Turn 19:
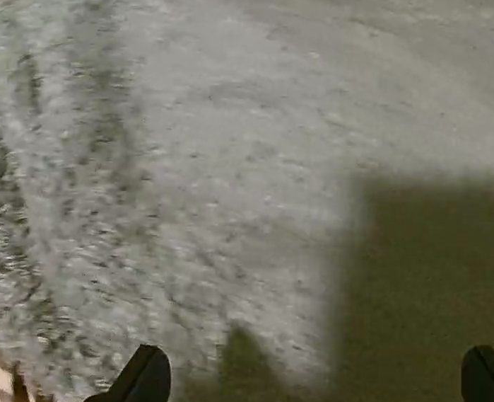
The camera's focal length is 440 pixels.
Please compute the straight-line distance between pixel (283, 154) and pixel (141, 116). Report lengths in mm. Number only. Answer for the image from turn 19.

71

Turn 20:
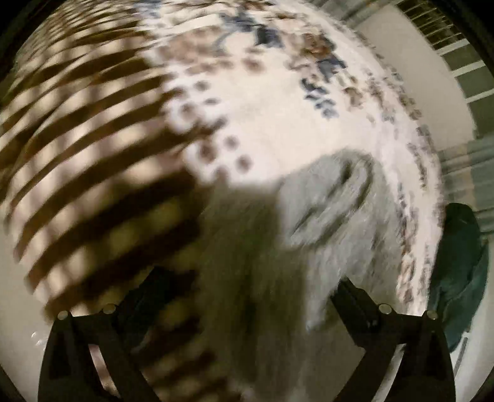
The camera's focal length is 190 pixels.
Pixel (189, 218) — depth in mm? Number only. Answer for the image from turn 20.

126

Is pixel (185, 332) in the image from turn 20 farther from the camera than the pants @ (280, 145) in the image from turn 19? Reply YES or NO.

NO.

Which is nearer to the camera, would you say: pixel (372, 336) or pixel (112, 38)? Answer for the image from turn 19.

pixel (372, 336)

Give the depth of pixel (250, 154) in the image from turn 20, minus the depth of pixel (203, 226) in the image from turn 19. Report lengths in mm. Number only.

-31

